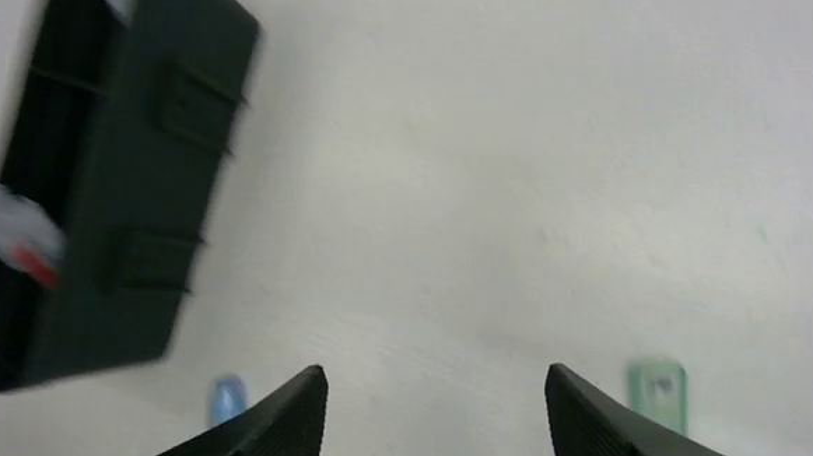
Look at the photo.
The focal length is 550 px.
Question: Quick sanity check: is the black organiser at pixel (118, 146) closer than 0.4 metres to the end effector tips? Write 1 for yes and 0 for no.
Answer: 1

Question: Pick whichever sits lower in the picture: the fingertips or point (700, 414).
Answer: point (700, 414)

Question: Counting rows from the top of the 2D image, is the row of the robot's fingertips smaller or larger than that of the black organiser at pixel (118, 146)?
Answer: larger

